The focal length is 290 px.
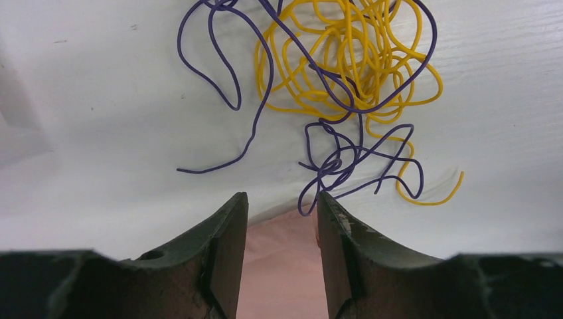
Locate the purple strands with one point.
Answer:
(332, 160)

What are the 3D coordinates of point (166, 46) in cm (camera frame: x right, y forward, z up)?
(-6.7, 15.9, 6.3)

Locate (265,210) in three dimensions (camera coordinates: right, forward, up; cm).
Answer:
(-1.5, 21.2, -3.7)

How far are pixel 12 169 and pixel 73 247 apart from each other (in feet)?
0.242

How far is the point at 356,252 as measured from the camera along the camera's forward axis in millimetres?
73

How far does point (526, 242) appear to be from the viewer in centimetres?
22.7

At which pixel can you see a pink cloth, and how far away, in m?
(281,266), 0.224 m

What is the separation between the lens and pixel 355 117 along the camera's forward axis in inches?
7.01

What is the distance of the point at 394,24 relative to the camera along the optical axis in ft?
0.505

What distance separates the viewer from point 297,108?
6.90 inches

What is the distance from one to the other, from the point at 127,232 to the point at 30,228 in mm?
75

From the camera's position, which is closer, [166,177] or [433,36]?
[433,36]

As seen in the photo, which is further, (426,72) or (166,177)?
(166,177)

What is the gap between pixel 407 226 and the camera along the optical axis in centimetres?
21.9

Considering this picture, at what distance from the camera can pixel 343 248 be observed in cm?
7.9

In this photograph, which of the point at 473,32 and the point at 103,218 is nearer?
the point at 473,32

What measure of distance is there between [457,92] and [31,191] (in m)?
0.294

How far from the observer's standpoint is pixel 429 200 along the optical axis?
0.680 ft
